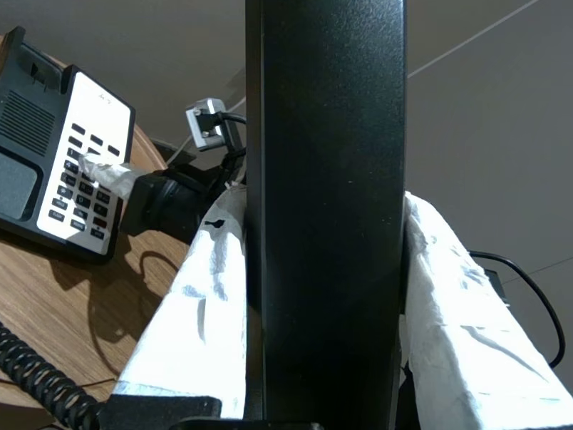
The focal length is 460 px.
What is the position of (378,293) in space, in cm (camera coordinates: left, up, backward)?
(-2.3, -2.0, -11.8)

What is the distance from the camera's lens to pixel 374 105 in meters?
0.115

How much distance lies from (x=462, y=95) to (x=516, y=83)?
10.9 centimetres

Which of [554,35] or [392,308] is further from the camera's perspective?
[554,35]

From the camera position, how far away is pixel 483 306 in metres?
0.094

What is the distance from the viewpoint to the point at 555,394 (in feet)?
0.253

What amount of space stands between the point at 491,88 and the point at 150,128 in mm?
735

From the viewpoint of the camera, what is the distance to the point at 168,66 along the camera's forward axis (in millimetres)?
814

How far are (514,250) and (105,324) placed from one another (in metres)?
0.820

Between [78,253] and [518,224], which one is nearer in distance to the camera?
[78,253]

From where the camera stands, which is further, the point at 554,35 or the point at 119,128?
the point at 554,35

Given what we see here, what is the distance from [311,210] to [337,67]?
35mm

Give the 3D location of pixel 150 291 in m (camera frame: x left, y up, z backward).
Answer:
(0.159, -0.089, -0.535)

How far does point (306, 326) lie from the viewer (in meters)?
0.117

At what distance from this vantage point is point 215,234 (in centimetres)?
11.5

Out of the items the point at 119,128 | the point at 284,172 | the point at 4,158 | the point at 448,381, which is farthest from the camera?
the point at 119,128

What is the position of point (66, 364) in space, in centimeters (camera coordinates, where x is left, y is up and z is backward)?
(19.9, -13.5, -41.0)

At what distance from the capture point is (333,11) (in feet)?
0.366

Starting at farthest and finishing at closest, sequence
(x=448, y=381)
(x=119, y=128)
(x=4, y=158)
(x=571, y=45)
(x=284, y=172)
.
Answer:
(x=571, y=45)
(x=119, y=128)
(x=4, y=158)
(x=284, y=172)
(x=448, y=381)

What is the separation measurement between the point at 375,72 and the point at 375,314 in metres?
0.060

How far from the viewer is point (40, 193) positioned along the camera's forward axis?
0.428 metres

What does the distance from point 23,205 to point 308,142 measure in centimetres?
38.6

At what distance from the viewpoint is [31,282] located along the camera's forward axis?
1.372ft
